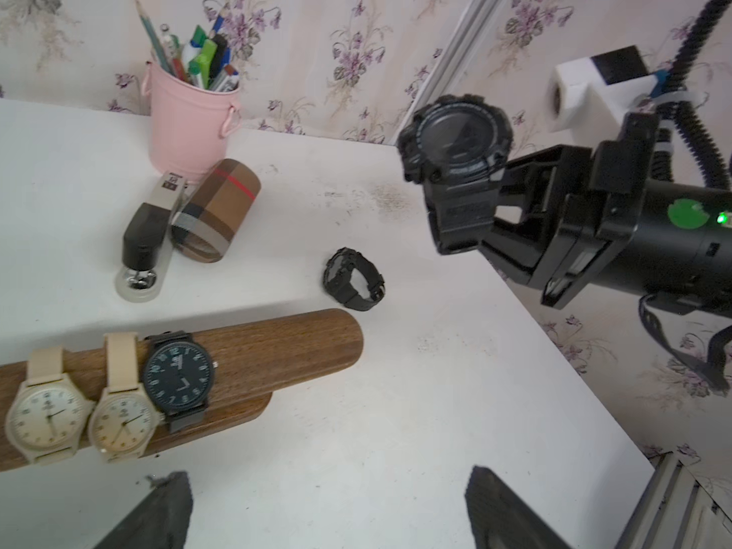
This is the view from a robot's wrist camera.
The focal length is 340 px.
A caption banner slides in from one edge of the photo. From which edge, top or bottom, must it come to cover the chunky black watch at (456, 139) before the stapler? top
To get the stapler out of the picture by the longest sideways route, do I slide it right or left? right
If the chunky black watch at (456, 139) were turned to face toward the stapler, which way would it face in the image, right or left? left
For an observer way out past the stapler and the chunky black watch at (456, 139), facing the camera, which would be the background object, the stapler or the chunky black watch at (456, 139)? the chunky black watch
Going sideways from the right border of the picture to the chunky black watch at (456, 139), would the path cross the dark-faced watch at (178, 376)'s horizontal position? no
